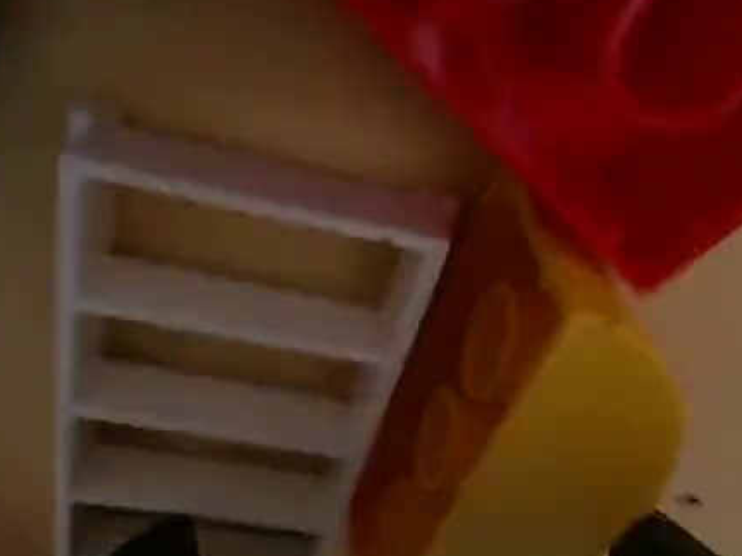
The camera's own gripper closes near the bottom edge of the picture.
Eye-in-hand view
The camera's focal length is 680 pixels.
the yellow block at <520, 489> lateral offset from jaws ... Right: 11 millimeters.
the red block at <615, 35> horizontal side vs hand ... Right.
